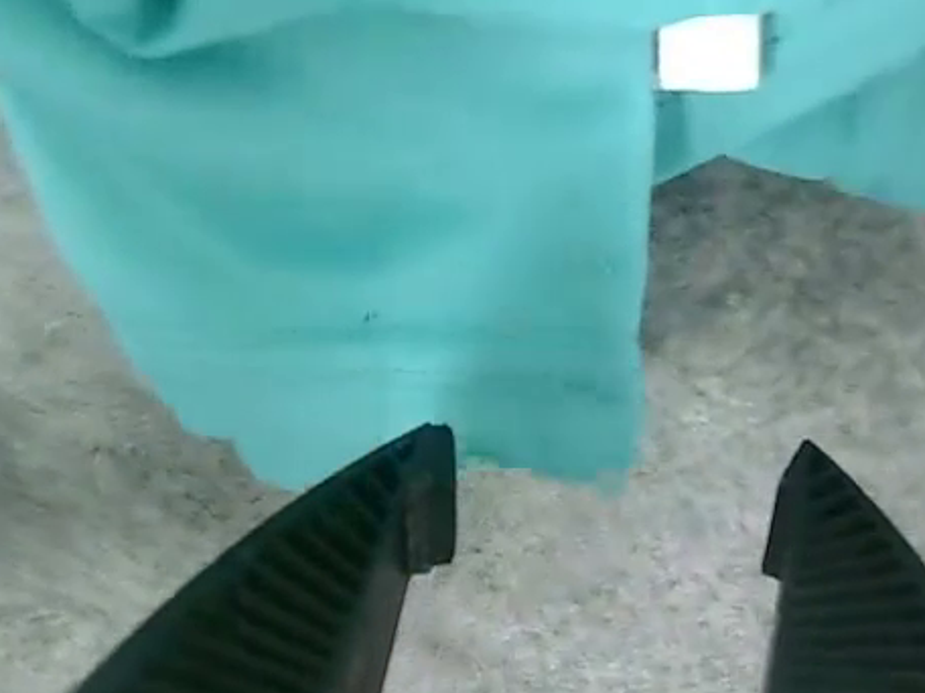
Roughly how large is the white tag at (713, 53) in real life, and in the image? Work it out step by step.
Real size ≈ 1.4 cm
Edge pixels: (656, 53), (761, 53)
Size in the image = 761 − 656 = 105 px
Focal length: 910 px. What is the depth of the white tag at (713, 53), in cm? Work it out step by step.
Depth = focal length × real size ÷ size in the image = 910 × 1.4 ÷ 105 = 12.1 cm
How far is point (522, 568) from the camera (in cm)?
18.1
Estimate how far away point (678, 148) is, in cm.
13.5
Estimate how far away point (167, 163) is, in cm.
13.6
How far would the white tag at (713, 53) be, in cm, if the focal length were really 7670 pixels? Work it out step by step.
Depth = focal length × real size ÷ size in the image = 7670 × 1.4 ÷ 105 = 102.3 cm
